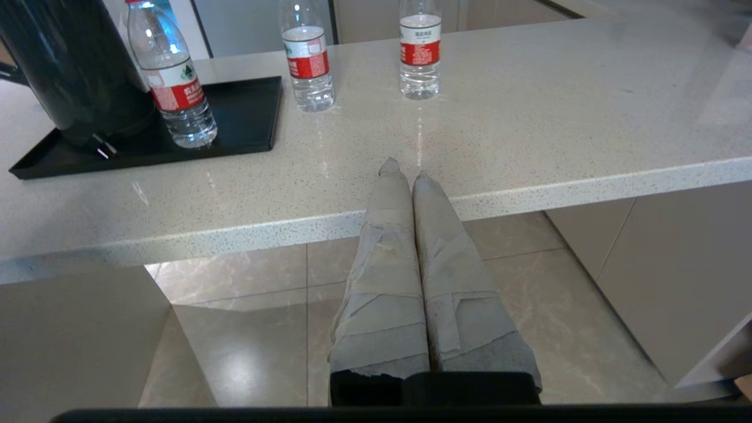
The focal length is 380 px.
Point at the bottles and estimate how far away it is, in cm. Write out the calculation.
Position in the image: (175, 83)
Opposite edges: (147, 82), (192, 62)
Apparent size = √((192 - 147)² + (82 - 62)²) = 49 px
True size ≈ 6.1 cm
Depth = focal length × true size / apparent size = 380 × 6.1 / 49 = 47.3 cm
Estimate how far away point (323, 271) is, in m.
1.456
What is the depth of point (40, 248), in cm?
41.4
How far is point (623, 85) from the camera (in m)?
0.626
